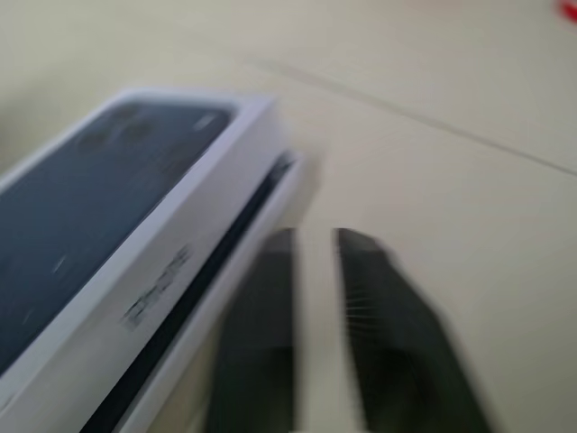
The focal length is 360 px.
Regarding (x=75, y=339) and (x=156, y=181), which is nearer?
(x=75, y=339)

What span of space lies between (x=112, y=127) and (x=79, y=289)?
84 millimetres

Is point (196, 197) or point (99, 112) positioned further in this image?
point (99, 112)

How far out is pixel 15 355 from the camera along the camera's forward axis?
0.280ft

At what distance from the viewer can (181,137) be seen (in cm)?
13.8

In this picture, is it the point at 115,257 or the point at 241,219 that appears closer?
the point at 115,257

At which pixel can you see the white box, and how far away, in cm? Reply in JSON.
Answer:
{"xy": [213, 297], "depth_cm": 12.4}

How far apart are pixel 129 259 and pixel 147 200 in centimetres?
2.4

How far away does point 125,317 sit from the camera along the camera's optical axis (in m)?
0.099

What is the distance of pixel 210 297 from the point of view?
124mm

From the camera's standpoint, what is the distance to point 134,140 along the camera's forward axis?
14.2cm

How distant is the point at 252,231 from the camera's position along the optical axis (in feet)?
0.467

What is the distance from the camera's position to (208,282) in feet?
0.413

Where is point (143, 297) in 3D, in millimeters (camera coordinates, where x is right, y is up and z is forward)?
(-41, -24, 104)

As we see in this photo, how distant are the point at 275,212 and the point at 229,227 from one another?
0.97 inches

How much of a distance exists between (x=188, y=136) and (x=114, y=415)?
0.095 m

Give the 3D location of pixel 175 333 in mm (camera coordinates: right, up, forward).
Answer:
(-35, -38, 116)

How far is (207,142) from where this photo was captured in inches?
5.23
